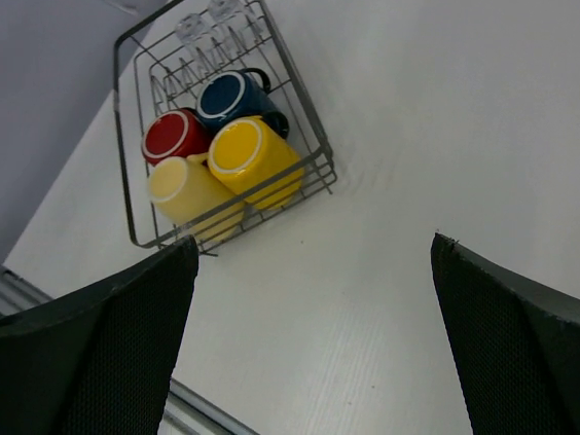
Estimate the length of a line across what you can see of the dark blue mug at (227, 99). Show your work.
True span: about 9.4 cm
Endpoints: (198, 98), (273, 103)
Span in pixels = sqrt((273 - 198)^2 + (103 - 98)^2) = 75 px
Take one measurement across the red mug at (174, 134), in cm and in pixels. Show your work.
True span: about 8.3 cm
Endpoints: (142, 143), (204, 127)
Span in pixels = sqrt((204 - 142)^2 + (143 - 127)^2) = 64 px
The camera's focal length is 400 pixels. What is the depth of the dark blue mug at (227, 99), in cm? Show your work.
Depth = focal length * true span / span in pixels = 400 * 9.4 / 75 = 50.1 cm
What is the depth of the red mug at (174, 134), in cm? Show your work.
Depth = focal length * true span / span in pixels = 400 * 8.3 / 64 = 51.9 cm
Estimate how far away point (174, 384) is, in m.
0.476
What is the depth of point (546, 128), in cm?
43.3
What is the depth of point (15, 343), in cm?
6.1
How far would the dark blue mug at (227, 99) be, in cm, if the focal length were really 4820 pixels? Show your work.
Depth = focal length * true span / span in pixels = 4820 * 9.4 / 75 = 604.1 cm
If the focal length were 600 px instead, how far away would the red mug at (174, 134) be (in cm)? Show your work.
Depth = focal length * true span / span in pixels = 600 * 8.3 / 64 = 77.8 cm
